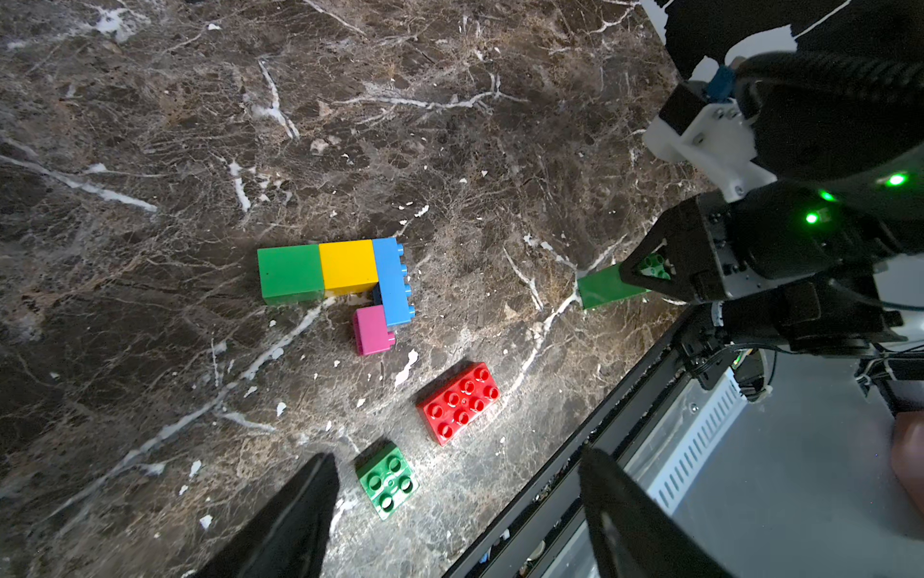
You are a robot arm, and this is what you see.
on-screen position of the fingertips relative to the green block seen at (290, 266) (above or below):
below
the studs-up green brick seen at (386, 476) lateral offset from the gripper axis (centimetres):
4.7 left
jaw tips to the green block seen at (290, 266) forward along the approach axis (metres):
0.140
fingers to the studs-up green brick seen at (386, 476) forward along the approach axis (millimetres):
82
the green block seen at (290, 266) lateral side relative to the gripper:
left
